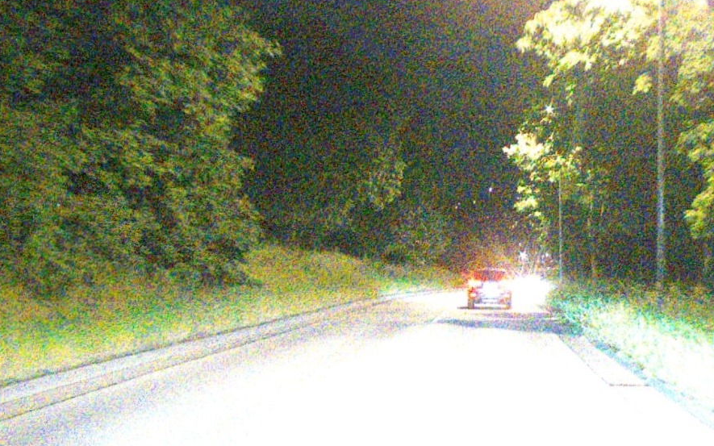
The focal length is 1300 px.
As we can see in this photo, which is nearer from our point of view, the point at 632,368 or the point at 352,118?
the point at 632,368

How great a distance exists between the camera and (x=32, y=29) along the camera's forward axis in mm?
22780

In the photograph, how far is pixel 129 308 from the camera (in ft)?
68.7

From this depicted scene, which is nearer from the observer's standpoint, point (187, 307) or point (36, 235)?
point (36, 235)

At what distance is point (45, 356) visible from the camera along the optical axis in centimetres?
1649

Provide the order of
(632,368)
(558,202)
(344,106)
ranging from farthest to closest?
(558,202), (344,106), (632,368)

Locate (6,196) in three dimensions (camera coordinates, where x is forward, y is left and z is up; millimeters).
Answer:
(22507, 5771, 405)

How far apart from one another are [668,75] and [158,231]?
1156 centimetres

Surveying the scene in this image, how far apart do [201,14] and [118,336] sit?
7.02 m

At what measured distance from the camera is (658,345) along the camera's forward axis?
18182 mm

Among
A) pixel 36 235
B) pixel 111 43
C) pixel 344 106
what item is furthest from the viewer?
pixel 344 106

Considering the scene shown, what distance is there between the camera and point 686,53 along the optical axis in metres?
24.9

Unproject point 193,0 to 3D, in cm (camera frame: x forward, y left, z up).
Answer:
(2420, 292, 382)

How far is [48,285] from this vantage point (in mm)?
22948

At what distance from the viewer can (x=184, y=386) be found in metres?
16.7

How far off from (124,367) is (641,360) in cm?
762

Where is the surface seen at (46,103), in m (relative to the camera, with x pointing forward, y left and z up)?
(24.54, 5.58, 2.05)

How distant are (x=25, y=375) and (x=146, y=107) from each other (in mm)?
9654

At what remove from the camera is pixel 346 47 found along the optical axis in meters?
56.5

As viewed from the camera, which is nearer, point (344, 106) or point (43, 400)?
point (43, 400)

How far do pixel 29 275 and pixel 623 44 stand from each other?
38.1 ft

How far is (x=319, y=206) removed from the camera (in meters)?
58.2

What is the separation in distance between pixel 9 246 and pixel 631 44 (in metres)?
11.9
